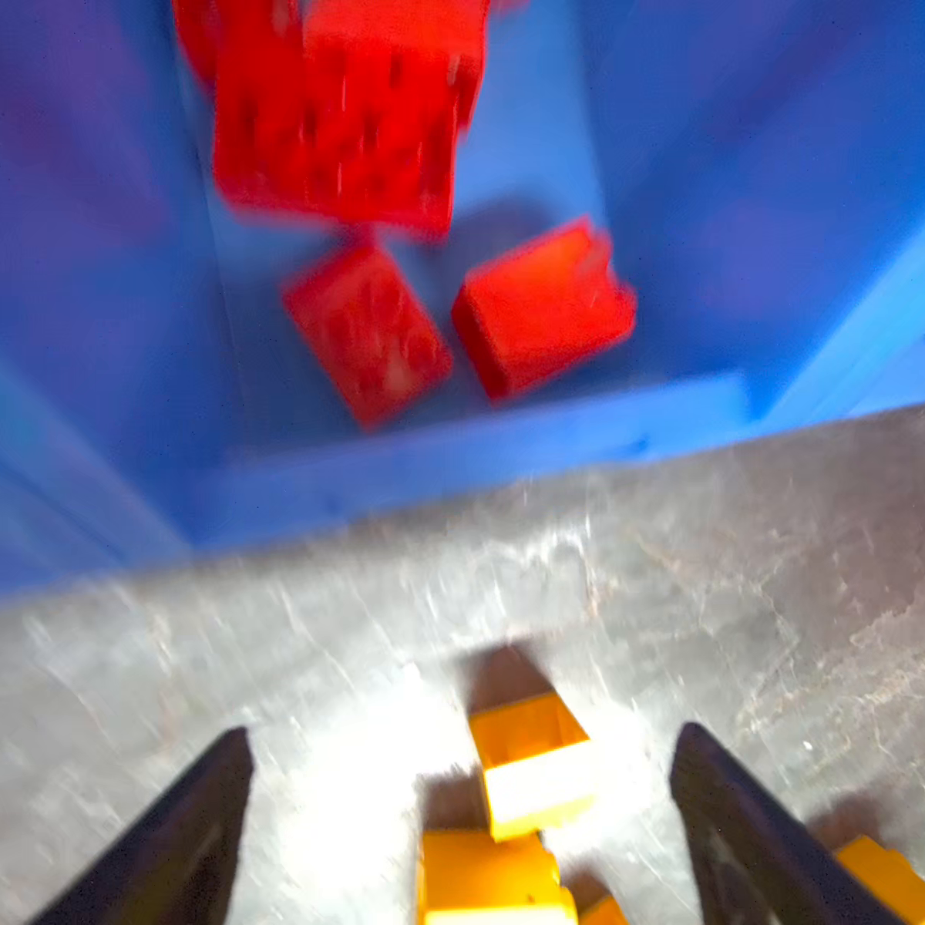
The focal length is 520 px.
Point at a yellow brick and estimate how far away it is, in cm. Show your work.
Position in the image: (484, 881)
Edges: (418, 877), (559, 877)
Apparent size = 559 - 418 = 141 px
Physical size ≈ 4.2 cm
Distance from the camera = focal length × physical size / apparent size = 520 × 4.2 / 141 = 15.5 cm
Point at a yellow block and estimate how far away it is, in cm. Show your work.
Position in the image: (536, 749)
Edges: (483, 776), (593, 752)
Apparent size = √((593 - 483)² + (776 - 752)²) = 113 px
Physical size ≈ 3.2 cm
Distance from the camera = focal length × physical size / apparent size = 520 × 3.2 / 113 = 14.7 cm
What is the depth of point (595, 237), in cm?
14.2
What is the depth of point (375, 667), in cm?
16.8
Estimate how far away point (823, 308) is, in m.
0.10
